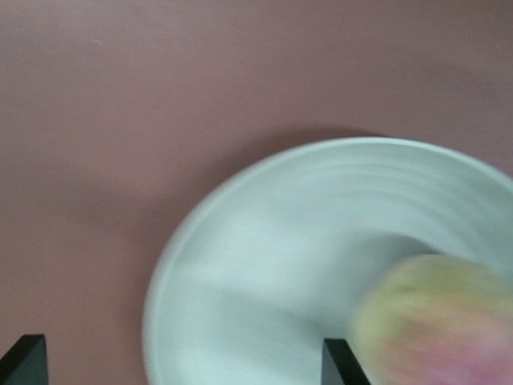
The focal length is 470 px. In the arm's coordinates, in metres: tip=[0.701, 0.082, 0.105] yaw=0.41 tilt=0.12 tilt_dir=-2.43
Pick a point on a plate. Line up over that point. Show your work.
Plate: pixel (266, 272)
Where the gripper would land: (216, 261)
Error right in the picture ≈ 0.027 m
Error up in the picture ≈ -0.007 m
Picture right, in the arm's axes = (cos(yaw), sin(yaw)) = (cos(0.41), sin(0.41)) = (0.917, 0.399)
Picture up, in the arm's axes = (-sin(yaw), cos(yaw)) = (-0.399, 0.917)
Move = error right × picture right + error up × picture up = 0.027 × (0.917, 0.399) + (-0.007) × (-0.399, 0.917) = (0.028, 0.004) m
Target = tip + move = (0.701, 0.082) + (0.028, 0.004) = (0.729, 0.086) m
Length of the move = √(0.028² + 0.004²) = 0.028 m
Lined up before the move (within 0.02 m)? 0.028 ≥ 0.02, so no
